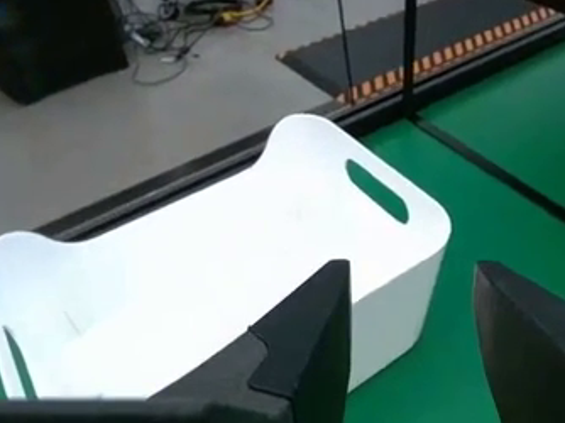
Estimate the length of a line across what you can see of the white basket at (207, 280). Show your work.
Actual size ≈ 19.4 cm
Opposite edges: (3, 385), (438, 203)
Apparent size = √((438 − 3)² + (385 − 203)²) = 472 px
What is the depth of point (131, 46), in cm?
260.3
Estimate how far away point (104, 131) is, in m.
2.080
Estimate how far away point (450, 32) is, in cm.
245.0
